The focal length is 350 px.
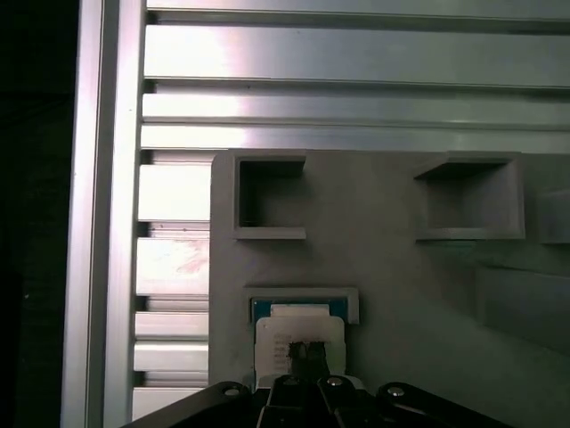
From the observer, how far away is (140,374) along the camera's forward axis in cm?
18.7

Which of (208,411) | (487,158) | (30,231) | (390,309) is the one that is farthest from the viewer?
(30,231)

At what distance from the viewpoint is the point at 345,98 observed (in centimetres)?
19.6

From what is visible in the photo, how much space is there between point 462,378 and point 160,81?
227 mm

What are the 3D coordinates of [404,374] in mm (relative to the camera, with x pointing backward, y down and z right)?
(-181, 80, 62)

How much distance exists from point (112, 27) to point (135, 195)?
0.095 meters

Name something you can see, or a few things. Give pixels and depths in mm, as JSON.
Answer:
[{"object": "cpu", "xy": [298, 332], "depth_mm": 165}, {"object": "grey fixture", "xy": [383, 267], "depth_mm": 184}]

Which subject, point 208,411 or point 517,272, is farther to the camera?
point 517,272

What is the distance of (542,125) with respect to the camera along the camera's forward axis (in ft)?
0.645

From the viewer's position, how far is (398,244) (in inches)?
7.26

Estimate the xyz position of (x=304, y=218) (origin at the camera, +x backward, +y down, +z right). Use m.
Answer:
(-0.185, 0.000, 0.010)

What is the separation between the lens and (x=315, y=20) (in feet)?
0.649

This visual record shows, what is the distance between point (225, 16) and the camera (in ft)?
0.645

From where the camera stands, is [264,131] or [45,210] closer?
[264,131]

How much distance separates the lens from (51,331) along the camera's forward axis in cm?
98.6

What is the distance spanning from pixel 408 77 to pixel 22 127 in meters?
1.169

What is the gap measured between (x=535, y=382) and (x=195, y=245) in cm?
19.3

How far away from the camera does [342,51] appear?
19.6 cm
